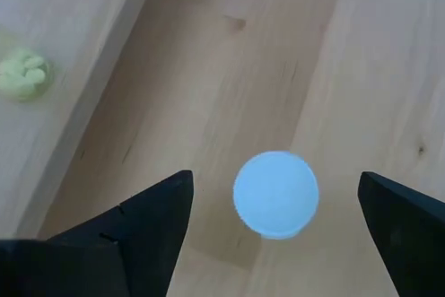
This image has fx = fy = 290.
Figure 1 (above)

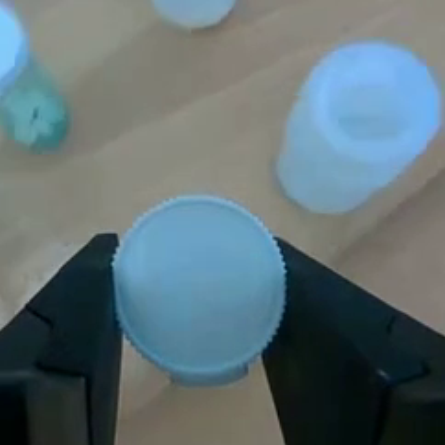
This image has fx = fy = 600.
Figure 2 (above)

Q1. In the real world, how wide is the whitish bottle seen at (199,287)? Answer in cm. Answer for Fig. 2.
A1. 2.6

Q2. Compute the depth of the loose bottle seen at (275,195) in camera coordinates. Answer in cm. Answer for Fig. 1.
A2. 9.1

